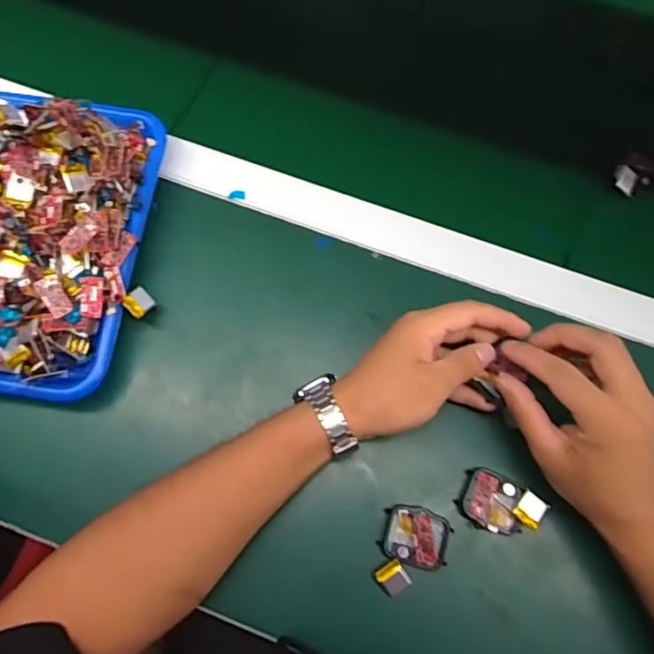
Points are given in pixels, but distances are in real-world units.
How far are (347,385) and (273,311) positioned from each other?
4.19 inches

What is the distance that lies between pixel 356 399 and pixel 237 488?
9.5cm

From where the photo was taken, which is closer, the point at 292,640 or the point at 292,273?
the point at 292,640

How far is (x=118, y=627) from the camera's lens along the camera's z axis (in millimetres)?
315

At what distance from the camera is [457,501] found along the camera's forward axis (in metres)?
0.396

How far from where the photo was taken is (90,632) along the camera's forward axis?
312 mm

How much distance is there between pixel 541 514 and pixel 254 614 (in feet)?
0.691

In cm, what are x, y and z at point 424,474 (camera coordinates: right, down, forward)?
(7.2, 10.9, 40.2)

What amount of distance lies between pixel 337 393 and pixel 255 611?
165 mm

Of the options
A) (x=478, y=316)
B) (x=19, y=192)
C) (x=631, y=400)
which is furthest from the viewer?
(x=19, y=192)

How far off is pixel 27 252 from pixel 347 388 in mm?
262

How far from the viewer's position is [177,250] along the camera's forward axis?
44.5cm

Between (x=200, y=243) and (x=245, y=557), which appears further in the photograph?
(x=200, y=243)

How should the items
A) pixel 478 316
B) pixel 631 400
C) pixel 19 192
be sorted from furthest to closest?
pixel 19 192, pixel 478 316, pixel 631 400

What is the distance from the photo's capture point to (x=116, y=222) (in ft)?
1.331

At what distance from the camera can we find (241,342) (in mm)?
428

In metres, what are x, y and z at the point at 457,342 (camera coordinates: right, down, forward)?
(0.094, 0.011, 0.389)

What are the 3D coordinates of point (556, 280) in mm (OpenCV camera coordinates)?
(187, -38, 442)

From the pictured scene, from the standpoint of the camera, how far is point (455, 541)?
0.394 metres

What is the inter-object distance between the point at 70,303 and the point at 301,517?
23.0 centimetres

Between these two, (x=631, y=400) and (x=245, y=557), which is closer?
(x=631, y=400)

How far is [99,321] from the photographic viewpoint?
404mm

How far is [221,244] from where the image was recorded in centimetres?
44.9
